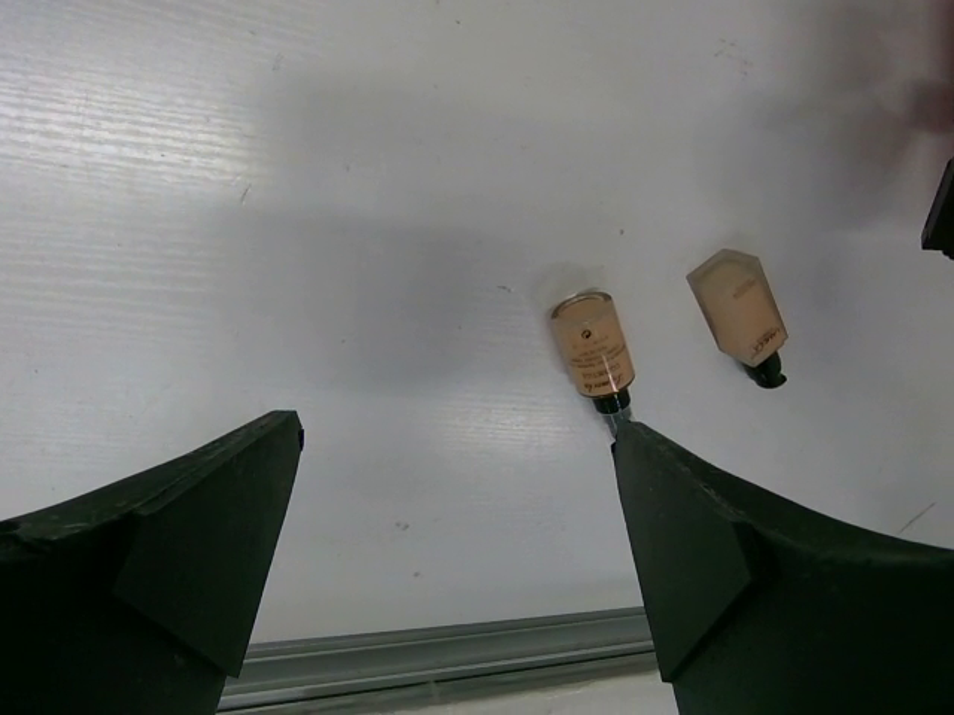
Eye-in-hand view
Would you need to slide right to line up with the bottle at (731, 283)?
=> Yes.
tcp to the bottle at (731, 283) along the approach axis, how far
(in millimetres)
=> About 175 millimetres.
